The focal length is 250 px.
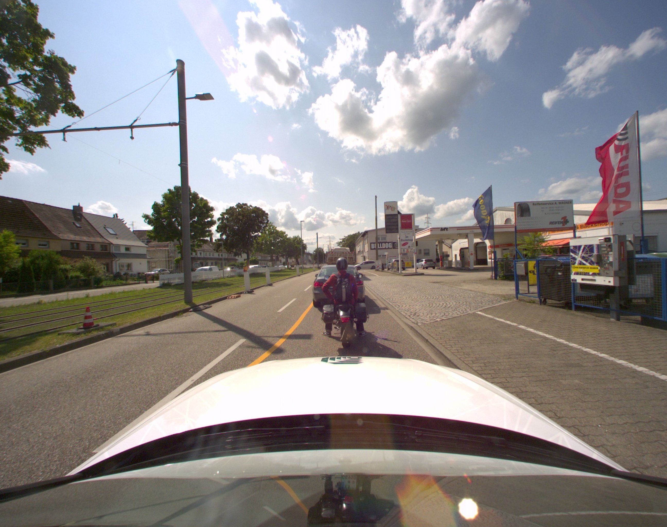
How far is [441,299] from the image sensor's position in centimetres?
907

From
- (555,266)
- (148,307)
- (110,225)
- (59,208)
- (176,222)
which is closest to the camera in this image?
(555,266)

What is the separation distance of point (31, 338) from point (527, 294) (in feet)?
48.6

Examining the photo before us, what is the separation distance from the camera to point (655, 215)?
2028 centimetres

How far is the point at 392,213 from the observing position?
25.5m

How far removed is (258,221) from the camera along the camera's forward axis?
42706mm

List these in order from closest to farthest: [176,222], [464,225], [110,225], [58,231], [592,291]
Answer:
[592,291]
[176,222]
[464,225]
[58,231]
[110,225]

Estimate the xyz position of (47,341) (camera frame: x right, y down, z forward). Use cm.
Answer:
(-625, 169, 536)

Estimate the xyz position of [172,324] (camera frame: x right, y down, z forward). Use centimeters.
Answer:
(-466, 174, 704)

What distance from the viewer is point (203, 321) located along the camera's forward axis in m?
7.12

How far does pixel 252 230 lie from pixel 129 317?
33.6 meters

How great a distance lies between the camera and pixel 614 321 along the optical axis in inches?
198

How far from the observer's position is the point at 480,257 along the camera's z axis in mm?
42002

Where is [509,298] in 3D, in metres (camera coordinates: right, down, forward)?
(5.76, 1.20, 8.36)

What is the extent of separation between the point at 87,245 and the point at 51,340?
39.3 metres

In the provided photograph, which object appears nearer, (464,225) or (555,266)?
(555,266)

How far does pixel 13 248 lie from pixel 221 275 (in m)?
17.3

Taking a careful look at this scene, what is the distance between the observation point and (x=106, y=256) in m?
35.1

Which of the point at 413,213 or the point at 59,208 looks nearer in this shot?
the point at 413,213

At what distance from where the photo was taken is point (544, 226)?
8.25 metres

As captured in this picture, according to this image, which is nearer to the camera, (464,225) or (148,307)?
(148,307)

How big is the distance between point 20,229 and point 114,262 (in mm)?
10536

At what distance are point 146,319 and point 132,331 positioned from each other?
0.71m
